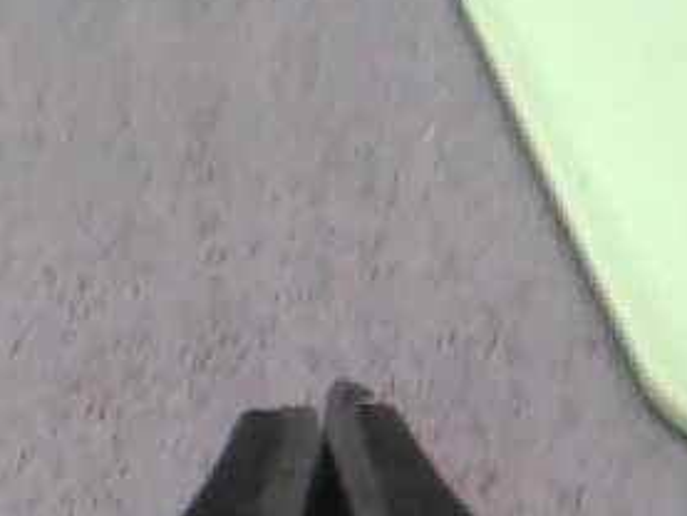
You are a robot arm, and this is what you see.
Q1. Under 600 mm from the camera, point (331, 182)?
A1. yes

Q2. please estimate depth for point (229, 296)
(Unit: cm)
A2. 35.0 cm

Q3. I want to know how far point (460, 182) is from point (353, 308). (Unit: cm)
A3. 6.7 cm

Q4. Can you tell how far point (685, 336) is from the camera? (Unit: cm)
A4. 33.3 cm

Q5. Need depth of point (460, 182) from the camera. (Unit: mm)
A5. 387 mm

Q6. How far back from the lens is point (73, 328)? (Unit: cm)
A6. 34.1 cm

